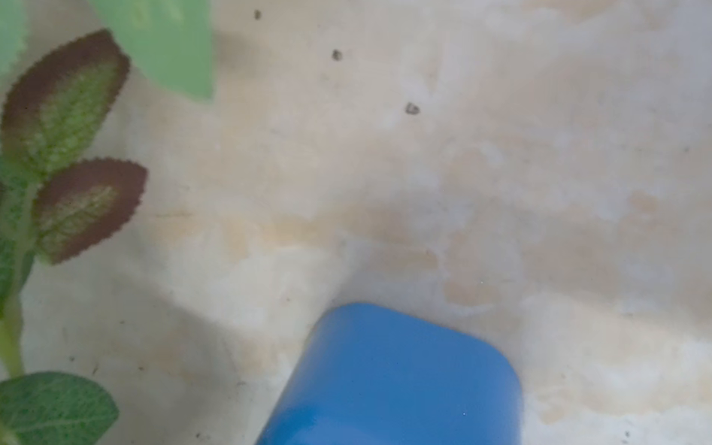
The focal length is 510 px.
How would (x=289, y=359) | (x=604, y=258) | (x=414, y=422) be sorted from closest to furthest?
1. (x=414, y=422)
2. (x=604, y=258)
3. (x=289, y=359)

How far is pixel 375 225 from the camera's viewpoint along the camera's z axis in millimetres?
129

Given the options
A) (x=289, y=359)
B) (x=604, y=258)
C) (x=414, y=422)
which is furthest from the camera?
(x=289, y=359)

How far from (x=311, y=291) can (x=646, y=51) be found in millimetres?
98

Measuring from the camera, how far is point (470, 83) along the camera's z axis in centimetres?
11.6

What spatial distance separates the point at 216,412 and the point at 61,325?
53 millimetres

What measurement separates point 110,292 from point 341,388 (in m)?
0.088

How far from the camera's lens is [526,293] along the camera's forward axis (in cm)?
12.4

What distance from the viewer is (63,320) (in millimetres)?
160

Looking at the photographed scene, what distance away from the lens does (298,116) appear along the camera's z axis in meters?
0.127

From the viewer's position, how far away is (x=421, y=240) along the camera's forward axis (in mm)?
127

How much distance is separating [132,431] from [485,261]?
0.116 m

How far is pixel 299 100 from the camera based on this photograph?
126 mm

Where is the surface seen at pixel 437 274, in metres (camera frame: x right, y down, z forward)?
(0.021, 0.012, 0.129)

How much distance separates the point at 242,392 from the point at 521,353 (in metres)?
0.077

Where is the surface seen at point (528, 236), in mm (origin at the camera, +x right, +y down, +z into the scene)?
(42, 3, 121)

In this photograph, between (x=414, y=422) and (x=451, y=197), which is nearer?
(x=414, y=422)

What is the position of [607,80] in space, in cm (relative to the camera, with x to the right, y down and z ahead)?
(5.7, -3.0, 10.9)

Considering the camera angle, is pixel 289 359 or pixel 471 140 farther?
pixel 289 359

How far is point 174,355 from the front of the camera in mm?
153

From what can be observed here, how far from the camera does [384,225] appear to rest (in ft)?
0.423

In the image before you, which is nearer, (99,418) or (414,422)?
(414,422)

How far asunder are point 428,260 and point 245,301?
2.04 inches
